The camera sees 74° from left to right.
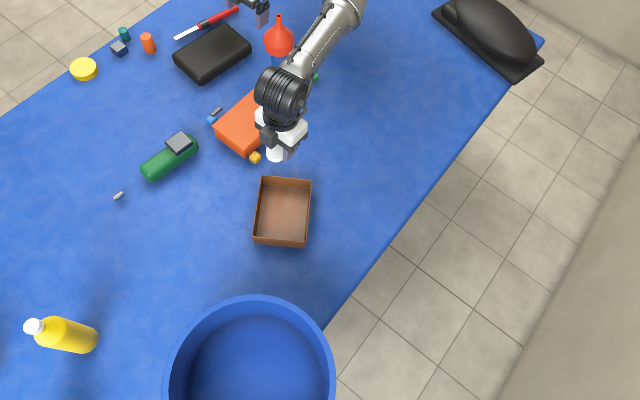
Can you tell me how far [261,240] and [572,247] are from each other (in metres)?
1.66

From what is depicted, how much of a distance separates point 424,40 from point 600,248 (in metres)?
1.17

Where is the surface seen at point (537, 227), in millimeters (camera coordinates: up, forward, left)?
(-134, 2068, -1056)

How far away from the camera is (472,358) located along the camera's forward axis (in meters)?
1.79

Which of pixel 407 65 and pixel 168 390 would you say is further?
pixel 407 65

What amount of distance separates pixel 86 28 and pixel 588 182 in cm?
281.2

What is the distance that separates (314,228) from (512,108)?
5.631 ft

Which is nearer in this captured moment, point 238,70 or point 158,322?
point 158,322

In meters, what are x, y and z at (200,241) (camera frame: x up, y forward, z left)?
(-0.109, 1.120, 0.314)

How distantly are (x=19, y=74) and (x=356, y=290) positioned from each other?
2.02m

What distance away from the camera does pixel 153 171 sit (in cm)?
113.9

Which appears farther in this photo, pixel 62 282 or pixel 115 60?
pixel 115 60

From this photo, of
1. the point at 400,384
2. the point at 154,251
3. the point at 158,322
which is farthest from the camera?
the point at 400,384

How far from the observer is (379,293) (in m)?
1.87

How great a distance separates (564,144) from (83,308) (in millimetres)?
2333

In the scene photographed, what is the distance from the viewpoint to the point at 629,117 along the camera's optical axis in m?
2.40

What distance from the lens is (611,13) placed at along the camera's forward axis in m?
2.44

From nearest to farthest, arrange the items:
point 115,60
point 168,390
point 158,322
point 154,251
1. point 168,390
2. point 158,322
3. point 154,251
4. point 115,60

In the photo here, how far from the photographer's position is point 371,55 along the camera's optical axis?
4.702 feet

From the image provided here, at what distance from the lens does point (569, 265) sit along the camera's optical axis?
6.489 feet

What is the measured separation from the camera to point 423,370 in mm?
1754

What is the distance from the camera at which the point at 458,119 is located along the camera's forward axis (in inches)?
53.24

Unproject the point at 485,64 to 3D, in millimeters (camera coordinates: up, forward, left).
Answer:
(464, 1458, -567)
